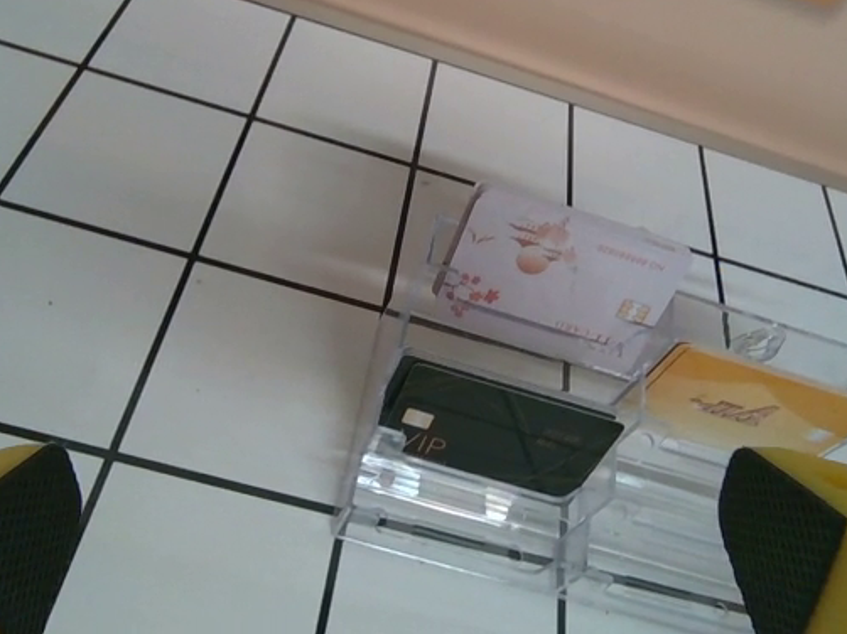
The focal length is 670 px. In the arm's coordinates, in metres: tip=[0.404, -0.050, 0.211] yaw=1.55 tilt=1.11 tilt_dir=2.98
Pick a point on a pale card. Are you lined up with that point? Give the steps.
Pale card: pixel (554, 268)
Spot straight below the gripper: (255, 626)
Gap right in the image ≈ 0.090 m
Gap up in the image ≈ 0.111 m
Image right, in the arm's axes = (cos(yaw), sin(yaw)) = (cos(1.55), sin(1.55)) = (0.021, 1.000)
Image up, in the arm's axes = (-sin(yaw), cos(yaw)) = (-1.000, 0.021)
Move = gap right · image right + gap up · image up = 0.090 · (0.021, 1.000) + 0.111 · (-1.000, 0.021) = (-0.109, 0.092) m
Target = tip + move = (0.404, -0.050) + (-0.109, 0.092) = (0.295, 0.042) m
Length of the move = √((-0.109)² + 0.092²) = 0.143 m
Lined up (within 0.02 m)? 0.143 ≥ 0.02, so no
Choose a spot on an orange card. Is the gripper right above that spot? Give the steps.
Orange card: pixel (756, 408)
Spot straight below the gripper: (255, 626)
Gap right in the image ≈ 0.183 m
Gap up in the image ≈ 0.072 m
Image right, in the arm's axes = (cos(yaw), sin(yaw)) = (cos(1.55), sin(1.55)) = (0.021, 1.000)
Image up, in the arm's axes = (-sin(yaw), cos(yaw)) = (-1.000, 0.021)
Move = gap right · image right + gap up · image up = 0.183 · (0.021, 1.000) + 0.072 · (-1.000, 0.021) = (-0.068, 0.185) m
Target = tip + move = (0.404, -0.050) + (-0.068, 0.185) = (0.336, 0.135) m
Length of the move = √((-0.068)² + 0.185²) = 0.197 m
Lined up (within 0.02 m)? 0.197 ≥ 0.02, so no
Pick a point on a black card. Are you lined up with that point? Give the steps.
Black card: pixel (503, 434)
Spot straight below the gripper: (255, 626)
Gap right in the image ≈ 0.083 m
Gap up in the image ≈ 0.062 m
Image right, in the arm's axes = (cos(yaw), sin(yaw)) = (cos(1.55), sin(1.55)) = (0.021, 1.000)
Image up, in the arm's axes = (-sin(yaw), cos(yaw)) = (-1.000, 0.021)
Move = gap right · image right + gap up · image up = 0.083 · (0.021, 1.000) + 0.062 · (-1.000, 0.021) = (-0.060, 0.084) m
Target = tip + move = (0.404, -0.050) + (-0.060, 0.084) = (0.344, 0.034) m
Length of the move = √((-0.060)² + 0.084²) = 0.103 m
Lined up (within 0.02 m)? 0.103 ≥ 0.02, so no
